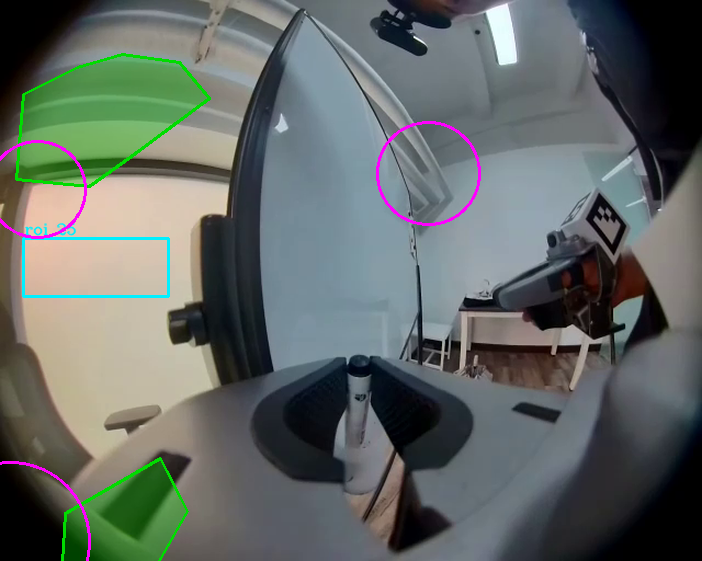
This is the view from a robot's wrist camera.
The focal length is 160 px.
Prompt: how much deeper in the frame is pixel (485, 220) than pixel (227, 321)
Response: 1544 millimetres, approximately.

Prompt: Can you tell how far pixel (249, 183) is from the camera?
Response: Somewhere near 91 millimetres.

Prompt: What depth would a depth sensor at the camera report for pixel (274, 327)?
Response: About 108 millimetres from the camera.

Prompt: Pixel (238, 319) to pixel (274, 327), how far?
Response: roughly 30 millimetres

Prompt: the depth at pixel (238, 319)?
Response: It's 81 millimetres away.

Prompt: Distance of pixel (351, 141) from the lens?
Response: 253 millimetres.

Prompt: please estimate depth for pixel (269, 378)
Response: The camera is 68 millimetres from pixel (269, 378).

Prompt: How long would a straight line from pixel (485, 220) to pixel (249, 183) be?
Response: Straight line: 2323 millimetres.

